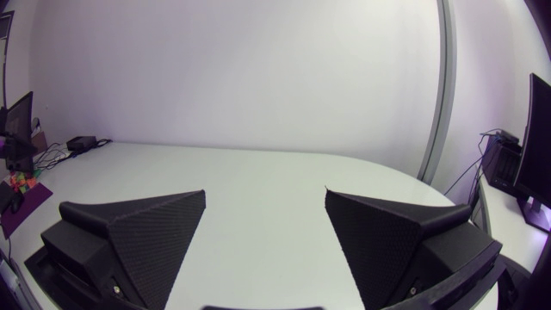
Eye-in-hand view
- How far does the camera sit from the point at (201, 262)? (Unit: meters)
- I'd say 0.310 meters.
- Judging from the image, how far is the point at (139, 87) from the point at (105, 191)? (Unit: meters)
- Around 0.525 meters.
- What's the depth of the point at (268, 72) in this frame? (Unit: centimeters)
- 70.7 centimeters or so.
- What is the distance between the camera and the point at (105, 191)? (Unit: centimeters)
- Somewhere near 46.8 centimeters.
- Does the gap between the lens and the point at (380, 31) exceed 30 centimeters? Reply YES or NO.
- YES
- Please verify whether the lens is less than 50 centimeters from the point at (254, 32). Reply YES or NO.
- NO
